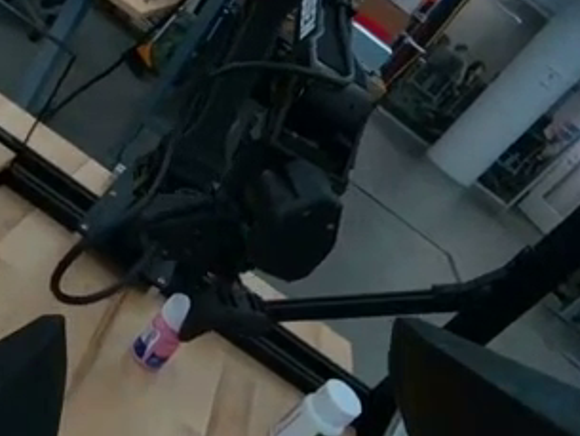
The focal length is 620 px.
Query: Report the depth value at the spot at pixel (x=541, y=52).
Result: 517.0 centimetres.
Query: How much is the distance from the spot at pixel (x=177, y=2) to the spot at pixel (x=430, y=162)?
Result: 360.3 centimetres.
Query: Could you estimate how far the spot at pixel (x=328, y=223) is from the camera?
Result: 45.5 centimetres.
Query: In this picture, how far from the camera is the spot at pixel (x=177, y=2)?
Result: 227.5 centimetres.
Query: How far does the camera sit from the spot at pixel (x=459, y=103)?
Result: 537.9 centimetres.
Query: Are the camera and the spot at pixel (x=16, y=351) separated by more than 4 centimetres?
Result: Yes.
